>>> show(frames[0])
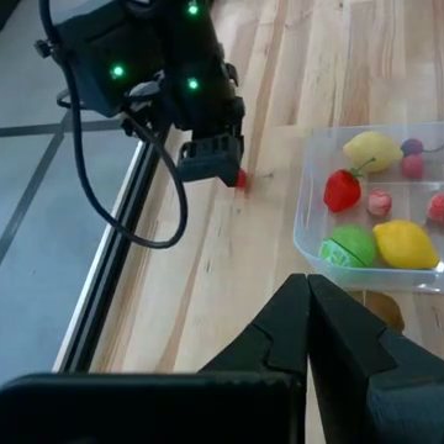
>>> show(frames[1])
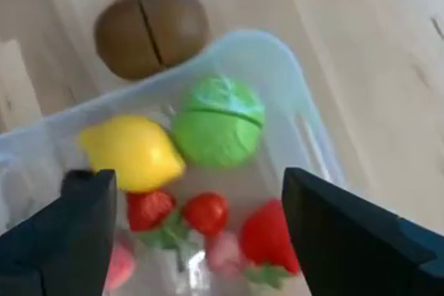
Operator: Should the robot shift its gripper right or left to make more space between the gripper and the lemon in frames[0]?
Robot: left
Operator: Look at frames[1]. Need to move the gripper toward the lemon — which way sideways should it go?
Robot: left
